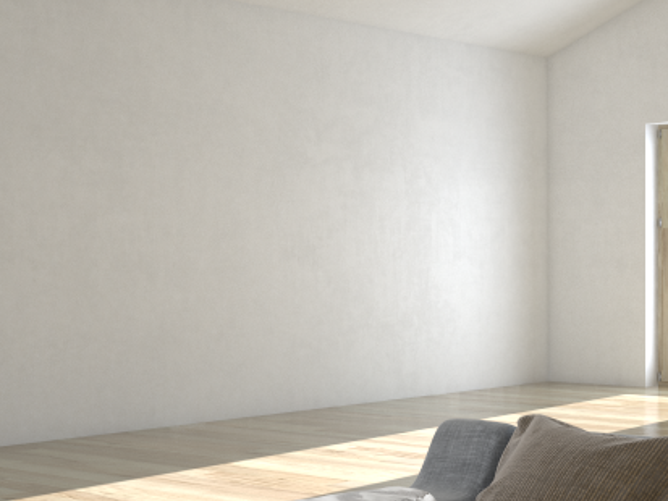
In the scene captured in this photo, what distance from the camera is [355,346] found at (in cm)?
1052

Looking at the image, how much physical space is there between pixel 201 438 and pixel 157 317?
38.7 inches

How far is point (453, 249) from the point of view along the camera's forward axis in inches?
446

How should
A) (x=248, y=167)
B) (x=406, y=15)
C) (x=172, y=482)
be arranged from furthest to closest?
(x=406, y=15) → (x=248, y=167) → (x=172, y=482)

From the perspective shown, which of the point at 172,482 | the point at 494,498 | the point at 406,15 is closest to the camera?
the point at 494,498

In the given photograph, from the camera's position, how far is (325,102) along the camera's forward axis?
10.3 metres

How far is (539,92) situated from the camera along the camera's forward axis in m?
12.1

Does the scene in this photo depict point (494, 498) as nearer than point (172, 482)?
Yes

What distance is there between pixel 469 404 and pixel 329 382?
1027 millimetres

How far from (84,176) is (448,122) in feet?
11.2

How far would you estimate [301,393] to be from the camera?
1014cm

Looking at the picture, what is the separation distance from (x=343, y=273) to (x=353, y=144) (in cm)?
94

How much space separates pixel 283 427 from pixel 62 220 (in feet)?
6.07

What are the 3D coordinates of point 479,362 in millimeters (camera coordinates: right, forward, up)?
(1173, 11538, -909)

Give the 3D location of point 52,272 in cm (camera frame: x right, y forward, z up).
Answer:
(-164, 873, -14)

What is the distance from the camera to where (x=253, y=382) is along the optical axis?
9820 millimetres

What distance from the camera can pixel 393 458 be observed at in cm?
763

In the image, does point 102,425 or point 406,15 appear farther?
point 406,15

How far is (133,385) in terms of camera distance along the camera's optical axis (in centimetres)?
912

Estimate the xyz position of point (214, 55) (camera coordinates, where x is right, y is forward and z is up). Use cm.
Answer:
(-76, 962, 126)

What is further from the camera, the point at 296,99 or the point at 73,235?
the point at 296,99

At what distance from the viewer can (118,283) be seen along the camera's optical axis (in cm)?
906

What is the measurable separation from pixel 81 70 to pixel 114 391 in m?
1.95
